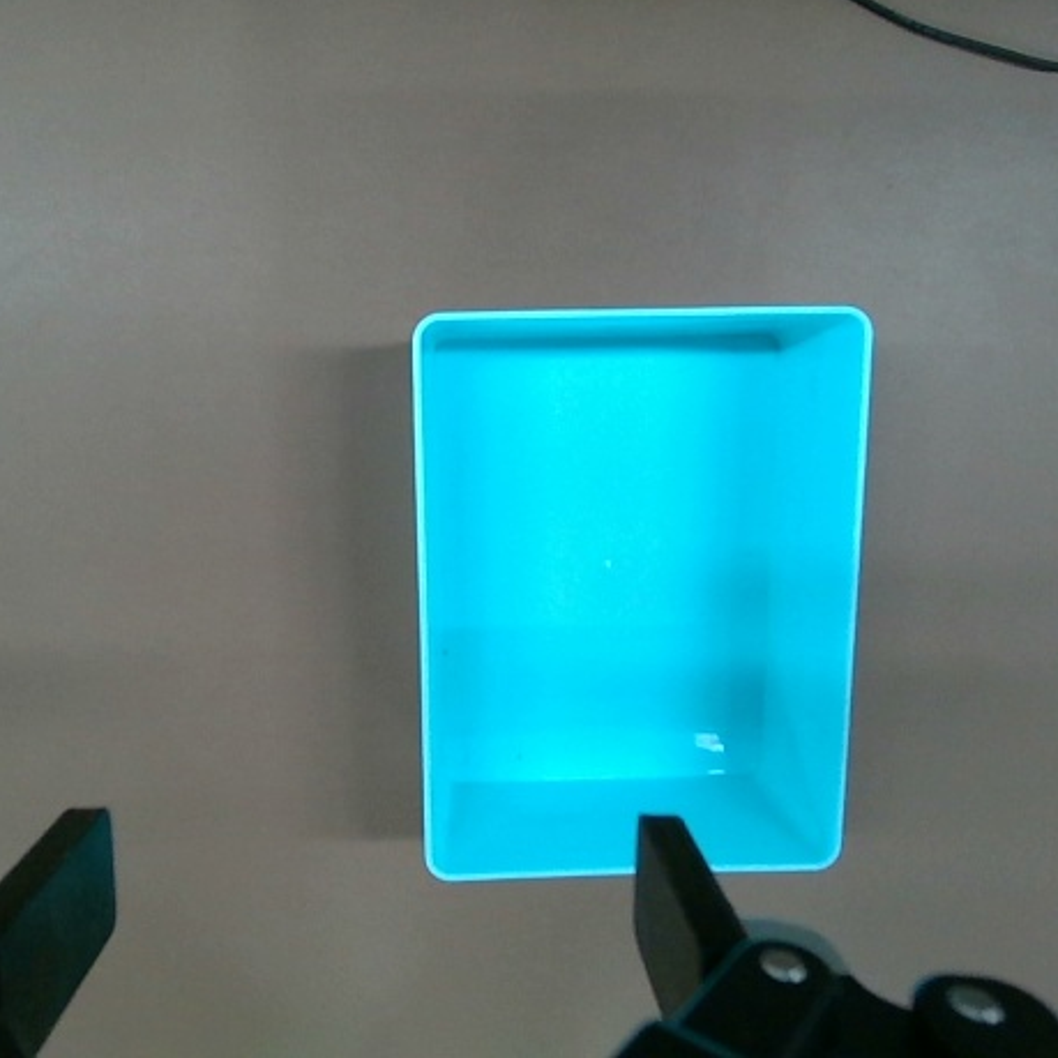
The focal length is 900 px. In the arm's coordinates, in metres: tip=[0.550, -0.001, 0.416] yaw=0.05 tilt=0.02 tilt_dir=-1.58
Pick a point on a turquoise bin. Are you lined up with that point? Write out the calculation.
Turquoise bin: at (644, 475)
Where the gripper would land: (415, 541)
Offset right in the picture: about 0.140 m
Offset up in the picture: about 0.025 m
Picture right, in the arm's axes = (cos(yaw), sin(yaw)) = (cos(0.05), sin(0.05)) = (0.999, 0.050)
Picture up, in the arm's axes = (-sin(yaw), cos(yaw)) = (-0.050, 0.999)
Move = offset right * picture right + offset up * picture up = 0.140 * (0.999, 0.050) + 0.025 * (-0.050, 0.999) = (0.139, 0.032) m
Goal = tip + move = (0.550, -0.001) + (0.139, 0.032) = (0.689, 0.031) m
Length of the move = sqrt(0.139^2 + 0.032^2) = 0.143 m
Lined up (within 0.02 m)? 0.143 >= 0.02, so no
